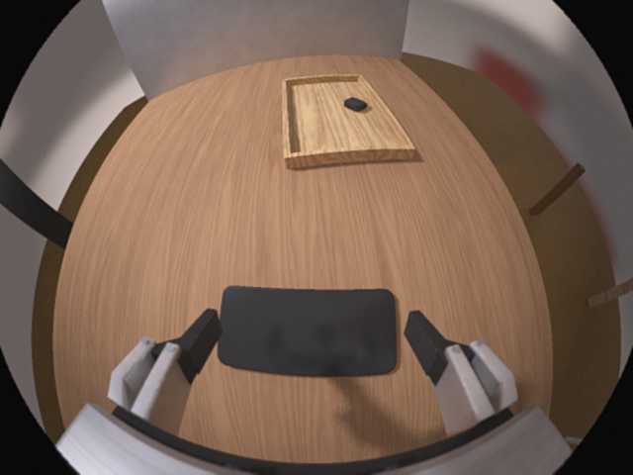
Between the plug at x=355, y=104 and the phone at x=309, y=331, the distance is thirteen inches.
Looking at the tray at x=337, y=123 and pixel x=282, y=410, what sits nearer the lens is pixel x=282, y=410.
As the crow flies, pixel x=286, y=23 to the tray at x=337, y=123 is eighteen inches.
The camera's distance to the phone at x=309, y=331 comes out to six inches.
The distance between the lens and the plug at x=355, y=104 is eleven inches.
Looking through the camera, pixel x=463, y=314 is about six inches away.
The distance between the lens and pixel x=454, y=338 is six inches.
Of the two, pixel x=286, y=23 and pixel x=392, y=120, the farther is pixel x=286, y=23.
